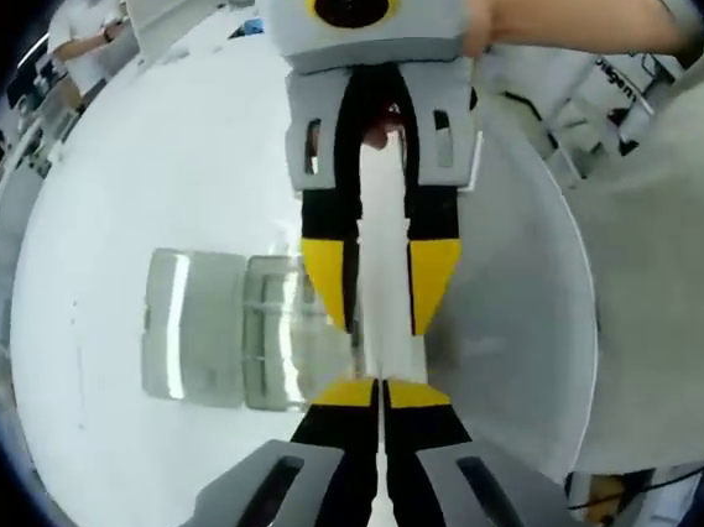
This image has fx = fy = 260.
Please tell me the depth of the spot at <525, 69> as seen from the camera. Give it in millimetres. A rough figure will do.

Close to 1377 millimeters.

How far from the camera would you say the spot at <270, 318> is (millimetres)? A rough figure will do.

Its depth is about 296 millimeters.

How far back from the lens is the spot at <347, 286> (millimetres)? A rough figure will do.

119 millimeters from the camera.

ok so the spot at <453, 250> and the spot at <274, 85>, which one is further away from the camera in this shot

That would be the spot at <274, 85>.

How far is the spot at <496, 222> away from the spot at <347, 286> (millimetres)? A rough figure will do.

Approximately 235 millimeters.

